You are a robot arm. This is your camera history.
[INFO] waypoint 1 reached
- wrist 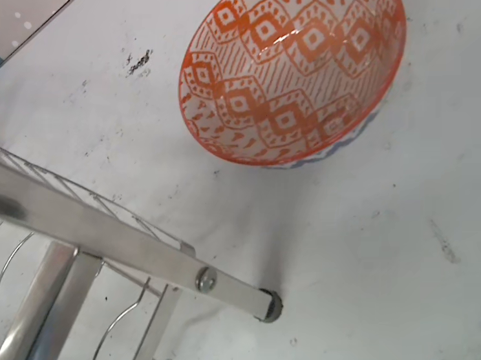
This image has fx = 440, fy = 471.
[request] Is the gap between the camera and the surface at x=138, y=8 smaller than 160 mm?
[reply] No
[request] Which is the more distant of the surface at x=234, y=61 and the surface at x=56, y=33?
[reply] surface at x=56, y=33
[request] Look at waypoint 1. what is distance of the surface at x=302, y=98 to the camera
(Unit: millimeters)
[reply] 275
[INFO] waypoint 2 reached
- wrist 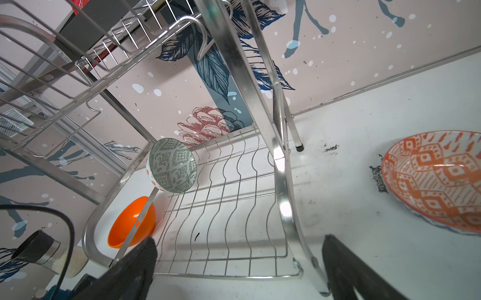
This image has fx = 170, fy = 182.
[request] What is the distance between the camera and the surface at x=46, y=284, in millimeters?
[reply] 504
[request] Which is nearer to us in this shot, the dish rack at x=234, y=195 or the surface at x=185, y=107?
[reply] dish rack at x=234, y=195
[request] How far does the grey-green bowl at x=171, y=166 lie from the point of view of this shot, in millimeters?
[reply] 409
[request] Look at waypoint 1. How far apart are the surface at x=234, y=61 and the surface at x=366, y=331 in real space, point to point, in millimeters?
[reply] 161
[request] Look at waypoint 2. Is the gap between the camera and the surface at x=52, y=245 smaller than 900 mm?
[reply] Yes
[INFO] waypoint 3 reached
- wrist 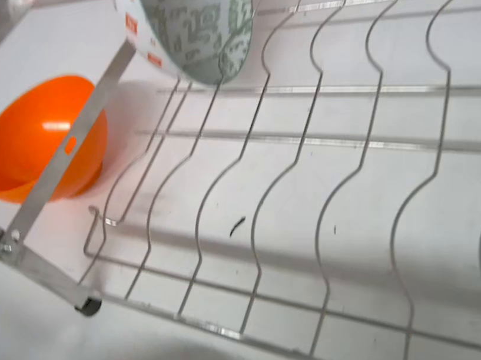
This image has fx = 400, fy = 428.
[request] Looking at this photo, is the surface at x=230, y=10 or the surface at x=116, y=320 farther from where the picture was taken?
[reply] surface at x=230, y=10
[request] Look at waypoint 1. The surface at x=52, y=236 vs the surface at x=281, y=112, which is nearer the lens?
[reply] surface at x=52, y=236
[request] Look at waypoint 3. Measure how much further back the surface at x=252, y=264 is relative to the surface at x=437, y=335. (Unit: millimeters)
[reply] 52
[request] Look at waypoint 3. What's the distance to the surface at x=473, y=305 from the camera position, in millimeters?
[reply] 194
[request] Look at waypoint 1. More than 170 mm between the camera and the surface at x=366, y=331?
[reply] Yes
